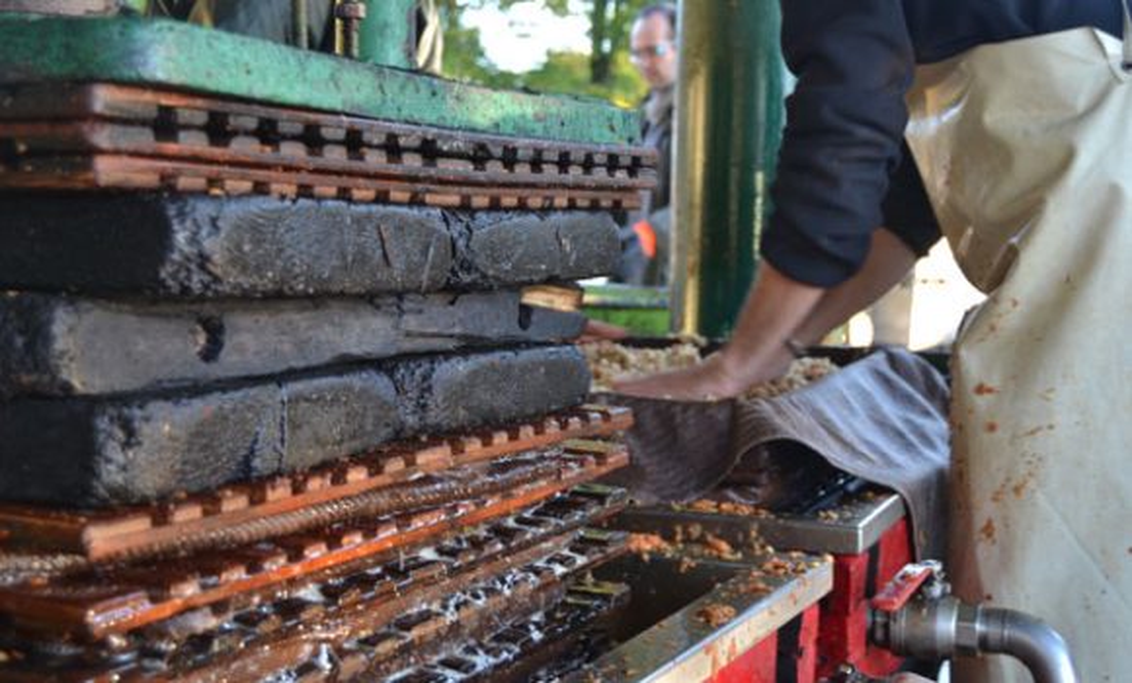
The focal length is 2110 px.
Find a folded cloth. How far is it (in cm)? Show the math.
Pixel: (816, 418)
Endpoints: (629, 441), (945, 434)
Span in the image = √((945 − 629)² + (441 − 434)²) = 316 px
True span ≈ 42.0 cm
Distance = focal length × true span / span in the image = 2110 × 42.0 / 316 = 280.4 cm
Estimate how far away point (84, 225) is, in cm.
183.2
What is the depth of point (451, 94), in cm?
204.2
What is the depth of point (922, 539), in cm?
286.2
